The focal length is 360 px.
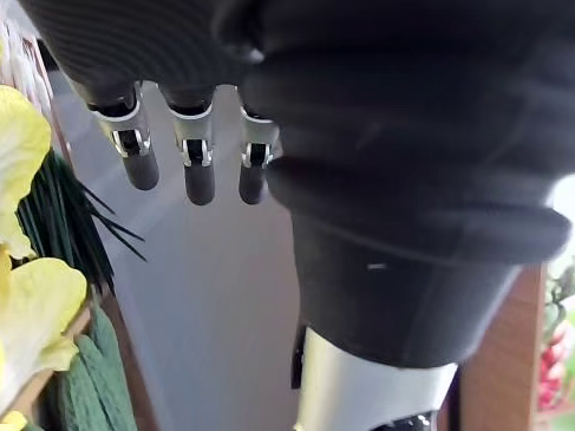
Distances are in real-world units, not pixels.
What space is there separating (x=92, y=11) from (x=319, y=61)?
0.053m

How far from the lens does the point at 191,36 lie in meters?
0.080

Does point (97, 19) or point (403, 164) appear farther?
point (97, 19)

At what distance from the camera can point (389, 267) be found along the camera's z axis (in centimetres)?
6.5

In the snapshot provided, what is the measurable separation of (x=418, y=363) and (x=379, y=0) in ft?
0.233

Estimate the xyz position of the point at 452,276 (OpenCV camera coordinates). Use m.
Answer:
(0.029, 0.011, 0.064)

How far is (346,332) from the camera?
0.083m

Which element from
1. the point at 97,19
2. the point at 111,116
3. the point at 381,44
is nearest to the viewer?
the point at 381,44

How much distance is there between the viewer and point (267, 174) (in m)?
0.082

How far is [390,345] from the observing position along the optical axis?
7.9cm

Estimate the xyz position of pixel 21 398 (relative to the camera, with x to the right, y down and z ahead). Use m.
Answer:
(-0.196, 0.135, 0.244)

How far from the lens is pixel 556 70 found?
0.054m

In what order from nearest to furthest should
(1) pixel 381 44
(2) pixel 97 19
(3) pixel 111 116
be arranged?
(1) pixel 381 44
(2) pixel 97 19
(3) pixel 111 116

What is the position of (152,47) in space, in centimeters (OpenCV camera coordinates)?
(-3.2, -3.9, 8.7)

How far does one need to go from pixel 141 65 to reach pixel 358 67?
0.065 meters

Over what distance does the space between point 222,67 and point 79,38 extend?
3.3cm

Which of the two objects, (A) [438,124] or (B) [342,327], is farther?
(B) [342,327]

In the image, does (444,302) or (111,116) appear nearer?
(444,302)

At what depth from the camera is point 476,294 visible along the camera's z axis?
68 millimetres

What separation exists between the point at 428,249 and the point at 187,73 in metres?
0.074

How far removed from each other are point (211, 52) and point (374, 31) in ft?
0.148

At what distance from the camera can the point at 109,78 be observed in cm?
10.3

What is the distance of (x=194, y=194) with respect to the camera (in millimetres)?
206
